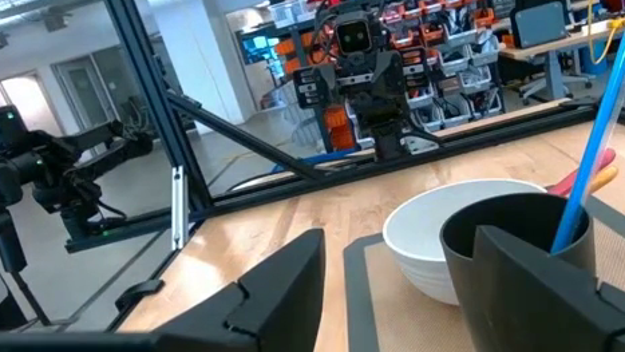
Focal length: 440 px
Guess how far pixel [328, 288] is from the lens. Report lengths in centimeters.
Around 46.8 centimeters

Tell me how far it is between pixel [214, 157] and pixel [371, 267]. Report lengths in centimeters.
Around 468.3 centimeters

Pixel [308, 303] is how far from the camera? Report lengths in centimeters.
Around 8.6 centimeters

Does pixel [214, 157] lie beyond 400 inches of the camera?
Nope

